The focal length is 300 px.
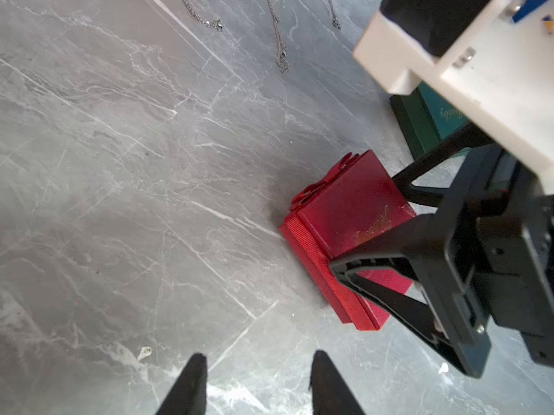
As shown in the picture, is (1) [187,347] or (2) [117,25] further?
(2) [117,25]

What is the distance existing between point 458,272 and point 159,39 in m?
0.246

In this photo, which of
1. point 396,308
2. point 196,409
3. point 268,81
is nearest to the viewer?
point 196,409

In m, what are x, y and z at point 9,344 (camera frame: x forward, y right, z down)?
(0.144, -0.135, 0.065)

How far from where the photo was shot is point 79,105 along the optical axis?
0.617 ft

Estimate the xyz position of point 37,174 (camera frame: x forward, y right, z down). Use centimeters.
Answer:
(16.8, -14.2, -1.8)

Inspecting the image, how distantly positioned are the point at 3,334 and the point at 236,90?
0.697 feet

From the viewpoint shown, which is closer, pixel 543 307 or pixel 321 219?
pixel 543 307

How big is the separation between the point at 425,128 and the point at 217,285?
0.254 m

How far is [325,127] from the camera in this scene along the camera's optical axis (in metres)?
0.285

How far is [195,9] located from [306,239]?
211 mm

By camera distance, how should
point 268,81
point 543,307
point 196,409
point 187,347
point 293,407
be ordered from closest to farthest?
point 196,409
point 543,307
point 187,347
point 293,407
point 268,81

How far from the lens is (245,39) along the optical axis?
0.270m

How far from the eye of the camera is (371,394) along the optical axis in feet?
0.760

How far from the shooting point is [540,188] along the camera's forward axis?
0.113 m

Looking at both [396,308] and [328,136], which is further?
[328,136]

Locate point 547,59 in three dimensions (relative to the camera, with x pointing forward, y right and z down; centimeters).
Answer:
(12.6, 11.0, -5.7)

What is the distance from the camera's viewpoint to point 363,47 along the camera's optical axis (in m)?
0.123

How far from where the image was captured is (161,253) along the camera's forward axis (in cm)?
18.9

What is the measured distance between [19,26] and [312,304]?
0.885ft

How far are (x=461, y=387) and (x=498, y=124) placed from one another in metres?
0.251

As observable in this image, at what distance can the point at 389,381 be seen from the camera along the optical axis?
9.54 inches

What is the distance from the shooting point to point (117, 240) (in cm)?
17.9
